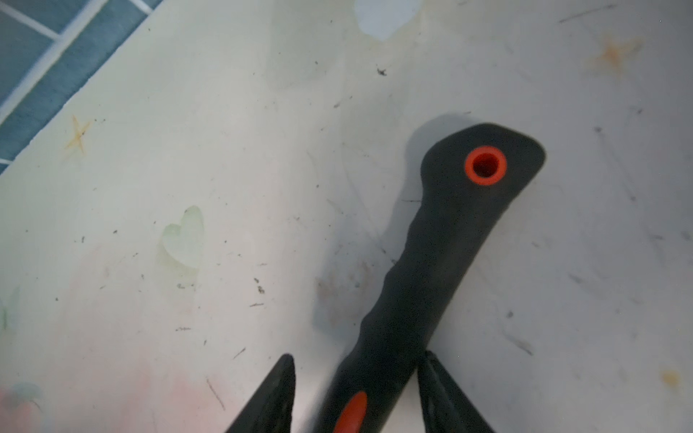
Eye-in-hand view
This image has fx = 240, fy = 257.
Depth reading at the black rubber grip @ (x=431, y=262)?
(A) 5.7 cm
(B) 8.3 cm
(C) 11.9 cm
(D) 4.0 cm
(B)
Tell me the distance from the viewpoint to the surface at (x=280, y=278).
(A) 12.0 cm
(B) 24.7 cm
(C) 51.0 cm
(A)
how far away is the surface at (x=613, y=341) from the black rubber grip @ (x=431, y=262)
(A) 10.3 cm
(B) 6.4 cm
(B)
So how far away from us is the surface at (x=556, y=332) in this picture?
(A) 12.8 cm
(B) 8.5 cm
(B)
